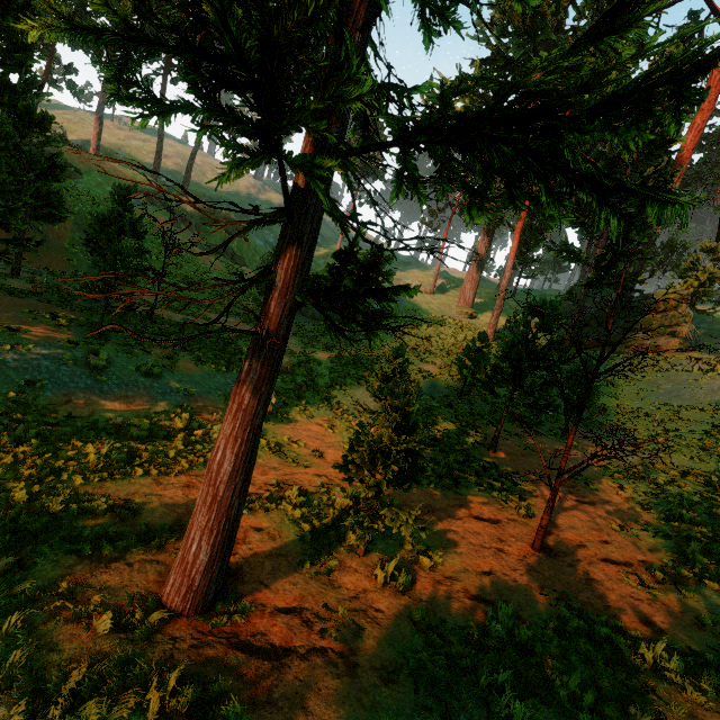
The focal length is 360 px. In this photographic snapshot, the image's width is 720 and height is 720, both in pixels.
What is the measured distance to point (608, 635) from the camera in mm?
6191

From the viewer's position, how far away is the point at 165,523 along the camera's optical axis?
22.1ft

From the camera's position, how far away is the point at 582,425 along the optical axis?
775 inches

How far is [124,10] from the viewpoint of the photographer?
2.84 metres

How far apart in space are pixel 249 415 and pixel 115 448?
6.22m

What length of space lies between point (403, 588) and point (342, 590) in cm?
111

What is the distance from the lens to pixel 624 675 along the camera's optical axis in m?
5.28

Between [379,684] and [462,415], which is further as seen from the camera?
[462,415]

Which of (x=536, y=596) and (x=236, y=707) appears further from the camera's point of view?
(x=536, y=596)

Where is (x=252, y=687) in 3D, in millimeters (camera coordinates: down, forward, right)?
(3694, 4055, -1210)

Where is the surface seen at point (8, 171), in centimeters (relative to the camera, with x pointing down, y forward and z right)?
(-631, 1205, -1176)

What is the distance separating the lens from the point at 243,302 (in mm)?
30484

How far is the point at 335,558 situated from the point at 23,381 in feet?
32.9

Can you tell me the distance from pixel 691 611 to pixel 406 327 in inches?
960

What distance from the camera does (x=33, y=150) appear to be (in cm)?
3225

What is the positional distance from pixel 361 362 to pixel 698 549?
15.0 m

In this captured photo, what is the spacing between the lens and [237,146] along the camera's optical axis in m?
3.90

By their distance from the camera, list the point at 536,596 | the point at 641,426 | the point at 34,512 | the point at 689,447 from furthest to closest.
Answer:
the point at 641,426, the point at 689,447, the point at 536,596, the point at 34,512

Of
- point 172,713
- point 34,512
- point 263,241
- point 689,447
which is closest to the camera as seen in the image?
point 172,713

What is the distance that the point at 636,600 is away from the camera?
743cm

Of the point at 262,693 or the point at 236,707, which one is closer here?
the point at 236,707

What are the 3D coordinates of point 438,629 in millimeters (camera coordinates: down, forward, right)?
(4201, 5613, 1219)

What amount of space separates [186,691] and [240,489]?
2.02 metres
